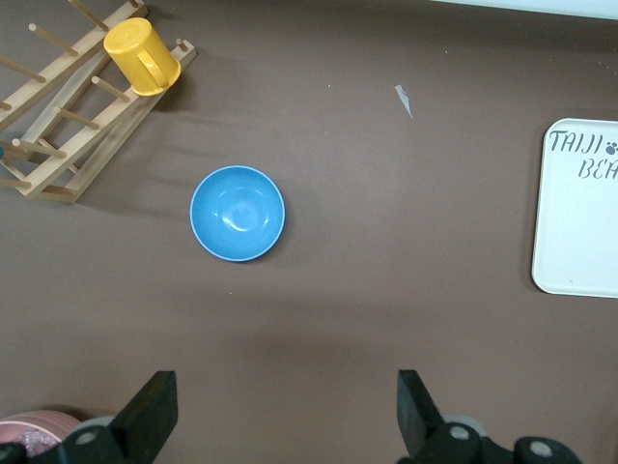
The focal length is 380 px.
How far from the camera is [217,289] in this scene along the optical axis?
1.914ft

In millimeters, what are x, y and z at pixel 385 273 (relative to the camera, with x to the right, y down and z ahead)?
(113, 56, 577)

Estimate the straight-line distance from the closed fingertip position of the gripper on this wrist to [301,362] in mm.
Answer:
440

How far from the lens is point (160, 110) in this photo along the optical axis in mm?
578

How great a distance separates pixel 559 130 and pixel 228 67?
1.685 feet

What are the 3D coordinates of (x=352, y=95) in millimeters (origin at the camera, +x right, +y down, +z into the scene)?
(62, -215, 569)

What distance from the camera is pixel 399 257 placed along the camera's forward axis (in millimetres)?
575

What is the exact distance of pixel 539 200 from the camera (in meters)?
0.57

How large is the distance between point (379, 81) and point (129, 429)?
564mm

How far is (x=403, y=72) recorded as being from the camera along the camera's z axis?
567 mm

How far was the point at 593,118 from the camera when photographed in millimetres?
562

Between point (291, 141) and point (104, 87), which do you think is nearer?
point (104, 87)

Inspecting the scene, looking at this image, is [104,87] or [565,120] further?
[565,120]

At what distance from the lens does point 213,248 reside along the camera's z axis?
542 mm

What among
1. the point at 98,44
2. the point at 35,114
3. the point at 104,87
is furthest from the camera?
the point at 35,114

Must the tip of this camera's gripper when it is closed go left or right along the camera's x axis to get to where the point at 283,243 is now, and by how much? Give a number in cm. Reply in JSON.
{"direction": "left", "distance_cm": 3.4}

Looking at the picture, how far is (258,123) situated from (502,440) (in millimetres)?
623

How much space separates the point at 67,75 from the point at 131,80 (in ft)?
0.39

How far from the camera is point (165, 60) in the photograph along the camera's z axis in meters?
0.49

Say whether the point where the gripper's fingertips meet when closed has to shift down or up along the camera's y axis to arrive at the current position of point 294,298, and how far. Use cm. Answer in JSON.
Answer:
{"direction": "down", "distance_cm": 3.3}

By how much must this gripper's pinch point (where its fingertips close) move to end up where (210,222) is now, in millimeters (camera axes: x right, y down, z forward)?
(-140, -82, 391)

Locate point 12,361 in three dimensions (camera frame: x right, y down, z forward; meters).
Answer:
(-0.481, 0.199, 0.595)

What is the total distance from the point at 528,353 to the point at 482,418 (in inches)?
4.89

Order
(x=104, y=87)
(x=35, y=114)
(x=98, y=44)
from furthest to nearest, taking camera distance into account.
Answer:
(x=35, y=114) > (x=98, y=44) > (x=104, y=87)

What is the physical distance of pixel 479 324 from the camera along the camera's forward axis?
1.889 ft

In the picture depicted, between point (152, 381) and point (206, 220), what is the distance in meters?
0.43
